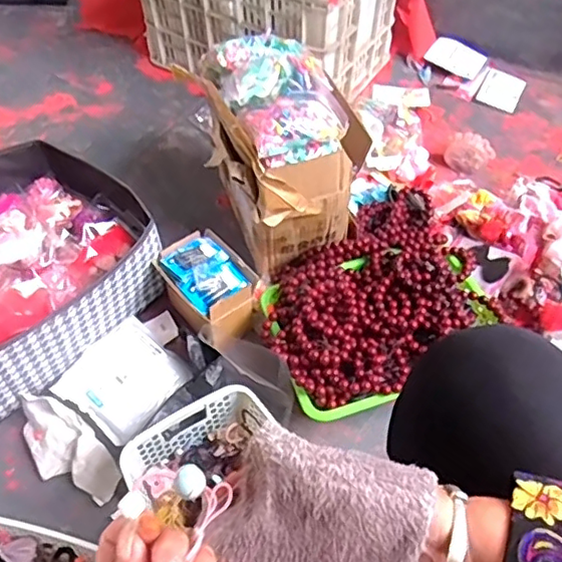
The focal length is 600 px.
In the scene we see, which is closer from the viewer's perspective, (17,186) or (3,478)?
(3,478)

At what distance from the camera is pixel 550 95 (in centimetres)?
142.3

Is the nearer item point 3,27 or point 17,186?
point 17,186

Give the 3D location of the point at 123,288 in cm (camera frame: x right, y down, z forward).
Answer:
(-23.1, 1.1, 87.8)

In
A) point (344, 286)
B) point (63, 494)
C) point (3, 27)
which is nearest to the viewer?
point (63, 494)

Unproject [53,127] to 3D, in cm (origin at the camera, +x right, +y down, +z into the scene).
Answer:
(-50.8, -34.2, 133.1)

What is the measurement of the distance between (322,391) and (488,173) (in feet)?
2.13

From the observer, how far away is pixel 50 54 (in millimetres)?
1506

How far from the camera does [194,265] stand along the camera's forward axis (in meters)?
0.90

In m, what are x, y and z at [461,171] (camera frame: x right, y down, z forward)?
(0.371, -0.226, 1.225)

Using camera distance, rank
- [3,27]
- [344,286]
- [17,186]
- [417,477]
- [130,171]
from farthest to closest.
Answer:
[3,27]
[130,171]
[17,186]
[344,286]
[417,477]

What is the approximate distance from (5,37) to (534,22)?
4.292ft

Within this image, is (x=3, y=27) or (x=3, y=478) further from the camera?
(x=3, y=27)

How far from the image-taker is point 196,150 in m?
1.26

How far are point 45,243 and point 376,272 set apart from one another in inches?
19.99

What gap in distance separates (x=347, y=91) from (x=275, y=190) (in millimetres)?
585

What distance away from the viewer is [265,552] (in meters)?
0.34

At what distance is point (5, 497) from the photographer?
2.614 feet

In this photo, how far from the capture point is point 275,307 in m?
0.89

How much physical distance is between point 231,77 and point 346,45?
45.2cm

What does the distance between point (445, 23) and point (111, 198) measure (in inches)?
38.60

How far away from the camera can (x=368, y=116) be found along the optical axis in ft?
4.03

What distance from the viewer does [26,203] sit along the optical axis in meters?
0.98
